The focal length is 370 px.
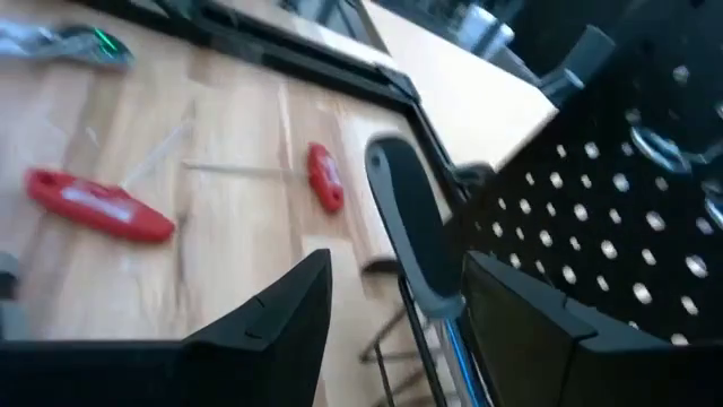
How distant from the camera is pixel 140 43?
0.325m

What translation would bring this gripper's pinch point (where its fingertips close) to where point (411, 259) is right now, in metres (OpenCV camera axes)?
(0.010, 0.006, 0.056)

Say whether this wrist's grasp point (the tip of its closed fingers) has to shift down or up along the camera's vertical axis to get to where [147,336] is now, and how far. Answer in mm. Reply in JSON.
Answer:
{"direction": "down", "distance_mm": 48}

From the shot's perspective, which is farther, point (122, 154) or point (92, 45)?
point (92, 45)

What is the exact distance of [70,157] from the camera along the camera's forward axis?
22.3cm

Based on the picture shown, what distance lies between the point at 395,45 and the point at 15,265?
0.716m

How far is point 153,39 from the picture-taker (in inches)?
13.29

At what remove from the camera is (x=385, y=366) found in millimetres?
238

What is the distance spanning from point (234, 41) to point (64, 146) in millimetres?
207

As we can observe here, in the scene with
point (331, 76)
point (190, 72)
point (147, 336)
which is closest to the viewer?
point (147, 336)

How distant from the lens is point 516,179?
24.3 centimetres

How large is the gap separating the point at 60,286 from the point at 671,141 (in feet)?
0.999

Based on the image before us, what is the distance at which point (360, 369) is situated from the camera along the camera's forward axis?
230mm

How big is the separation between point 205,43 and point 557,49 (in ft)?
12.107

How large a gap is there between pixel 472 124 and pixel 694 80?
48.4cm

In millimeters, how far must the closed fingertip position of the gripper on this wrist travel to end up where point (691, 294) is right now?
144

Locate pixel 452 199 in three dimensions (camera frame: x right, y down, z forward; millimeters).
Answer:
(94, -7, 398)

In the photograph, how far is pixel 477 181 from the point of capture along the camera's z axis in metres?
0.416

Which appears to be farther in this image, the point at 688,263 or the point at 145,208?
the point at 145,208

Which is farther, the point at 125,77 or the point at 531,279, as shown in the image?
the point at 125,77

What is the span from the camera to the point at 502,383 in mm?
83

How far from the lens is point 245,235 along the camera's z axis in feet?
0.822

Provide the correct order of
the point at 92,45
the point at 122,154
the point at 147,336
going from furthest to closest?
the point at 92,45, the point at 122,154, the point at 147,336

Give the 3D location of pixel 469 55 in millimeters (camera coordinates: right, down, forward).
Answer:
(288, -418, 1014)

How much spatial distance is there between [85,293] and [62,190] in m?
0.059

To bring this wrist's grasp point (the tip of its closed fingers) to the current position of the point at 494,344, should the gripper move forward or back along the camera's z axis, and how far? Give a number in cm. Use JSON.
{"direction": "back", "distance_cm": 2.4}

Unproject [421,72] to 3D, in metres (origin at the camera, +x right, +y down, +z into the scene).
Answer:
(0.109, -0.258, 0.707)
